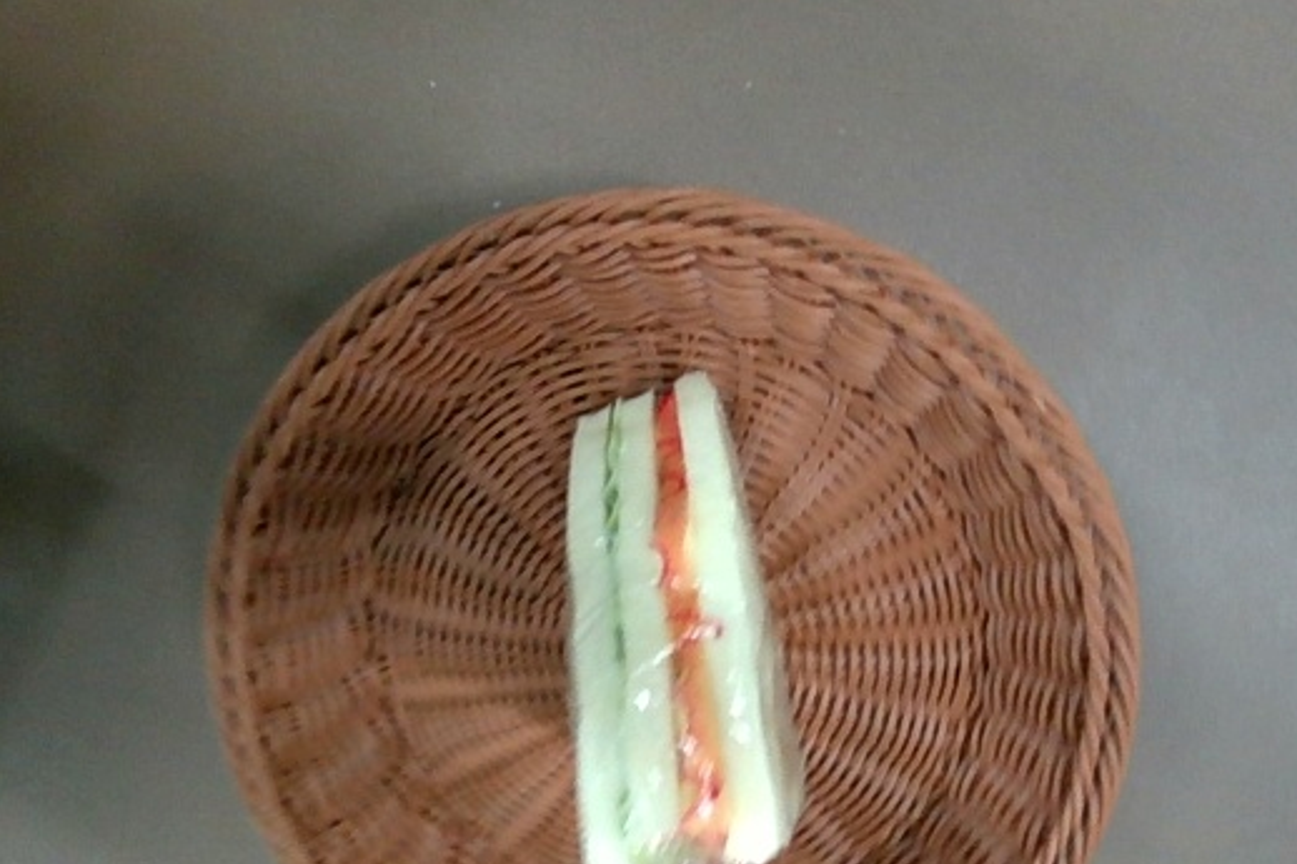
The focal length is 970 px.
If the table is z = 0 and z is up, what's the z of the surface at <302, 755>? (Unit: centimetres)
4.1
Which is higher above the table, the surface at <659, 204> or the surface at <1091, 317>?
surface at <659, 204>
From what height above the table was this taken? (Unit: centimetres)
33.6
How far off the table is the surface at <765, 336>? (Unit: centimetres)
1.6
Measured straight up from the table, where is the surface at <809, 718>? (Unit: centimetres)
1.8
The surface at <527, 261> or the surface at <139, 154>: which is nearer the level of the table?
surface at <139, 154>
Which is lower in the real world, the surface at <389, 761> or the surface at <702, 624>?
surface at <389, 761>
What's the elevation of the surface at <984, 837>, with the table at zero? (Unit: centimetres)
3.5
